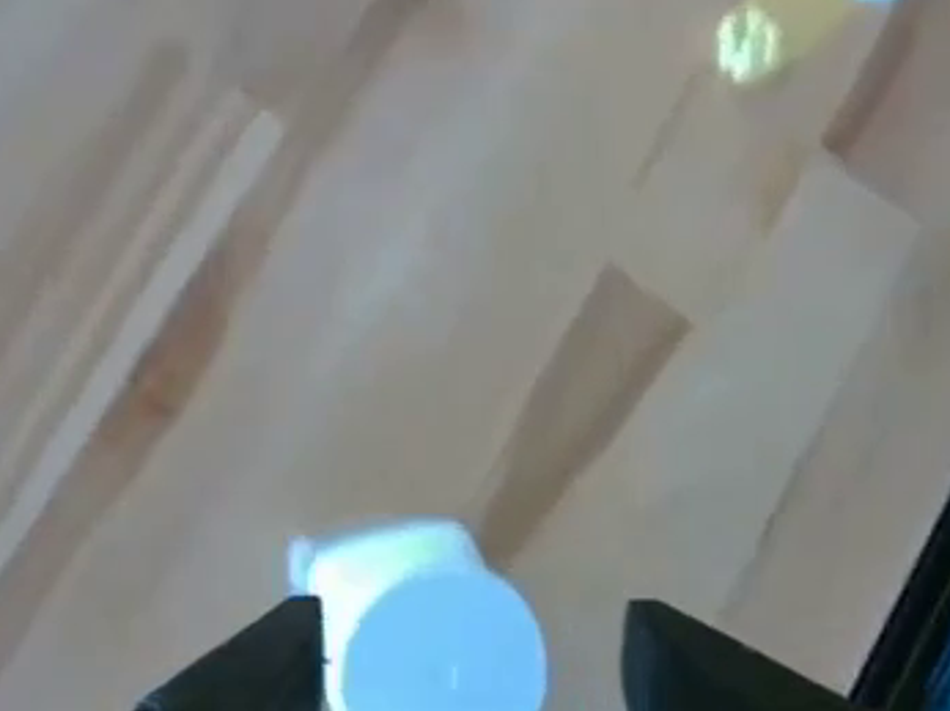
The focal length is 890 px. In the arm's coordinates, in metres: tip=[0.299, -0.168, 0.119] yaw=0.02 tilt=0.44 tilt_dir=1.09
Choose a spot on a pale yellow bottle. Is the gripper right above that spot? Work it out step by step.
Pale yellow bottle: pixel (767, 42)
Where the gripper would land: (404, 604)
Offset right in the picture ≈ 0.128 m
Offset up in the picture ≈ 0.157 m
Picture right, in the arm's axes = (cos(yaw), sin(yaw)) = (cos(0.02), sin(0.02)) = (1.000, 0.020)
Picture up, in the arm's axes = (-sin(yaw), cos(yaw)) = (-0.020, 1.000)
Move = offset right * picture right + offset up * picture up = 0.128 * (1.000, 0.020) + 0.157 * (-0.020, 1.000) = (0.125, 0.160) m
New position = tip + move = (0.299, -0.168) + (0.125, 0.160) = (0.424, -0.008) m
Length of the move = sqrt(0.125^2 + 0.160^2) = 0.203 m
Lined up (within 0.02 m)? 0.203 >= 0.02, so no
